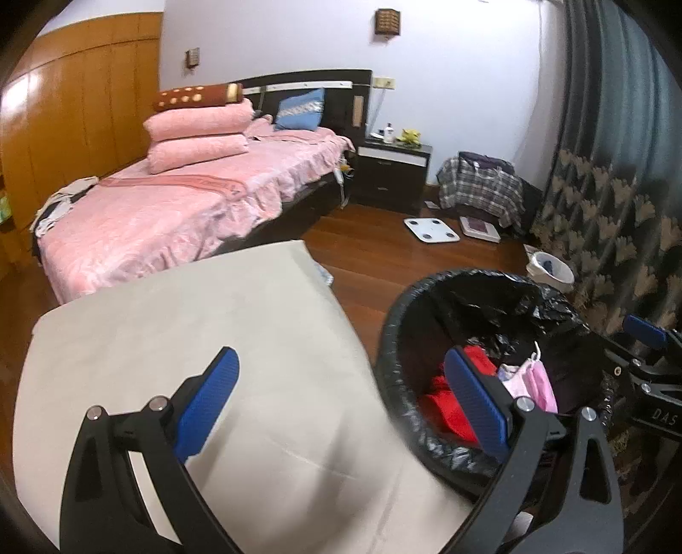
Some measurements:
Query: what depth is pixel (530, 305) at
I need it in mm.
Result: 345 mm.
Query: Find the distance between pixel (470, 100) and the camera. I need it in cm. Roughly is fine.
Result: 143 cm.
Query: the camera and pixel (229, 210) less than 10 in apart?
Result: No.
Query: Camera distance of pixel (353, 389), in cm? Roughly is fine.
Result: 24 cm.
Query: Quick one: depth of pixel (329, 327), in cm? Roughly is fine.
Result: 31 cm.
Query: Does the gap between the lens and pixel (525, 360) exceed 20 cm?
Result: Yes.
